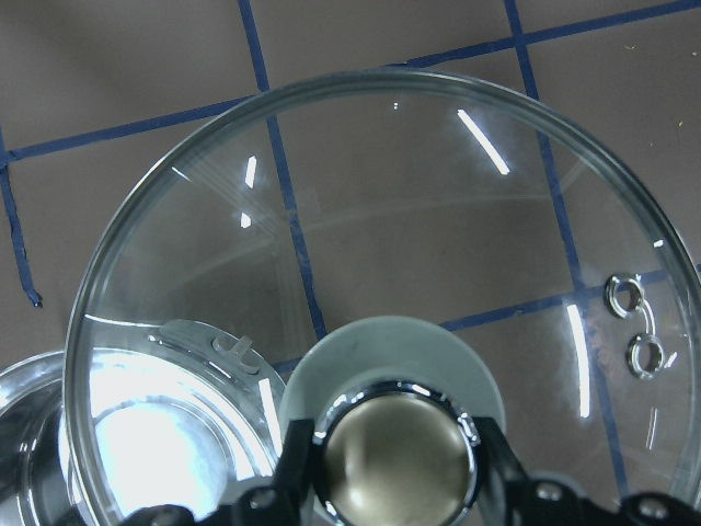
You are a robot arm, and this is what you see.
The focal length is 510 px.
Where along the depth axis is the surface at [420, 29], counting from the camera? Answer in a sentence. I'd say 46.4 cm.
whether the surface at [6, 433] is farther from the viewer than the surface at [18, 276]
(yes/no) No.
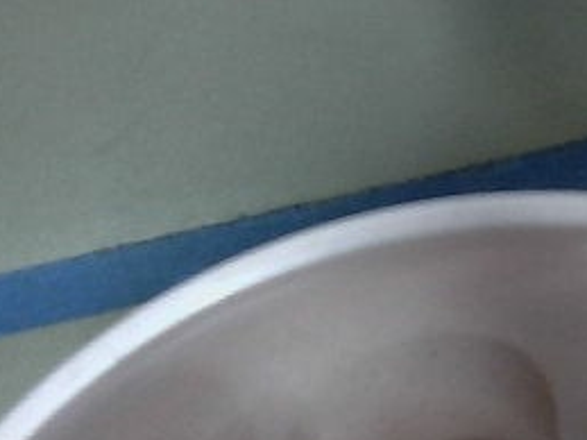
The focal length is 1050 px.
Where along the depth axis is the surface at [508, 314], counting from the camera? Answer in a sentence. I'd say 15.0 cm.
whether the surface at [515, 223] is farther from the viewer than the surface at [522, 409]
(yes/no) No.
